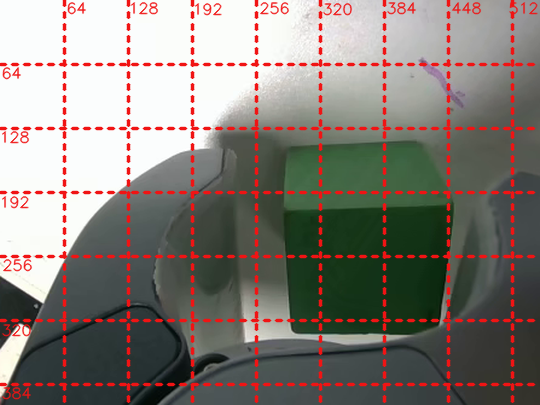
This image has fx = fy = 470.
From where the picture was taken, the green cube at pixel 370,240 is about 0.118 metres away.
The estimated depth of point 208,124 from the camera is 0.147 metres.
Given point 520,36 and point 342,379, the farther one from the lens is point 520,36.
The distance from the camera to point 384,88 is 0.139 metres.
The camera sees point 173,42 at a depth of 0.136 metres.
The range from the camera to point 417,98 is 0.140 metres.
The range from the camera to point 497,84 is 0.137 metres.
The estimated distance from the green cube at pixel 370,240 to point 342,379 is 0.063 metres.
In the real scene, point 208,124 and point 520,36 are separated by 0.090 metres, point to point.
